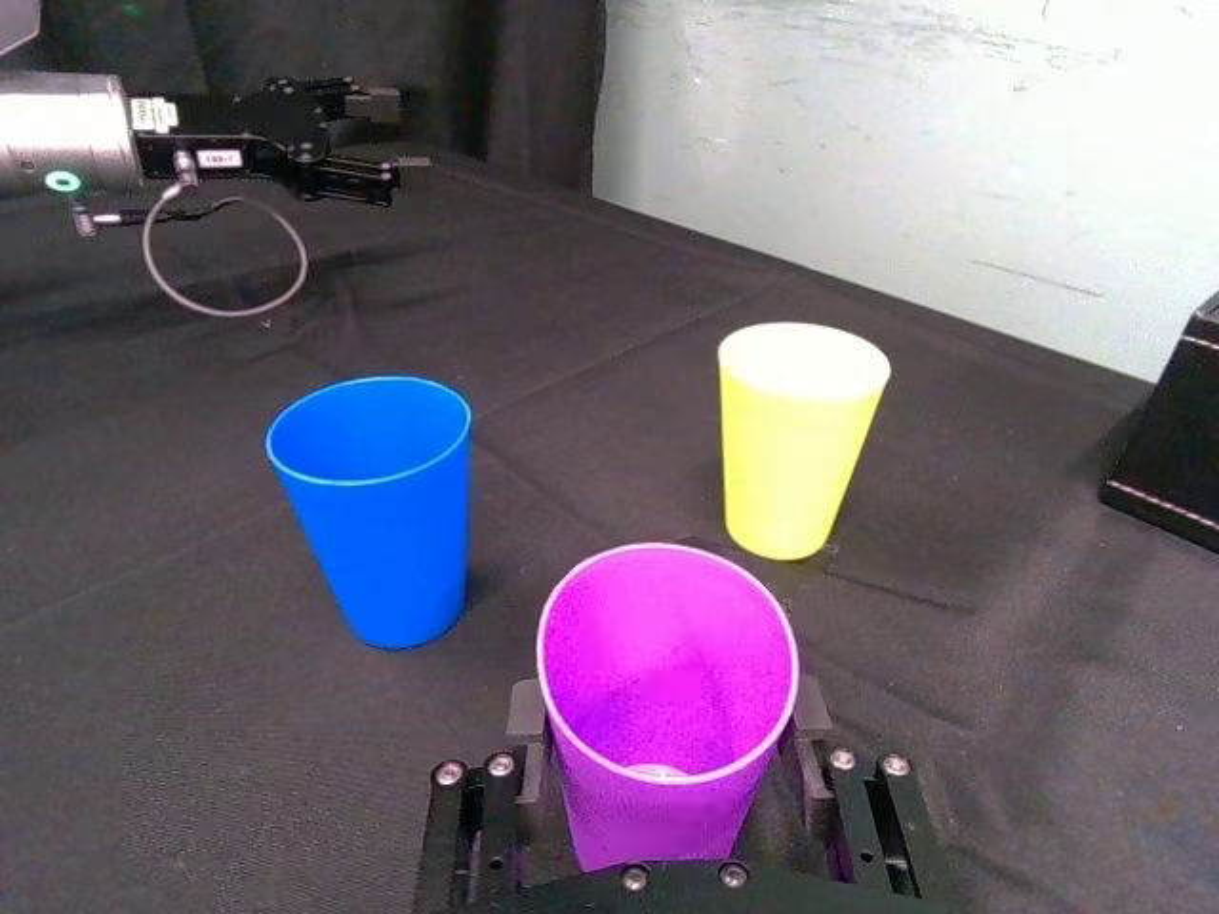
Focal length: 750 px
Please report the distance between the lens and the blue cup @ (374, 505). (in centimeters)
22.0 cm
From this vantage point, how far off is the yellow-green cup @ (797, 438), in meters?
0.268 m
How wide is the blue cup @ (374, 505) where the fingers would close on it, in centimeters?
5.4 cm
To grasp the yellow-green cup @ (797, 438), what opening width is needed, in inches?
2.1 in
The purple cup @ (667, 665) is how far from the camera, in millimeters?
192 mm
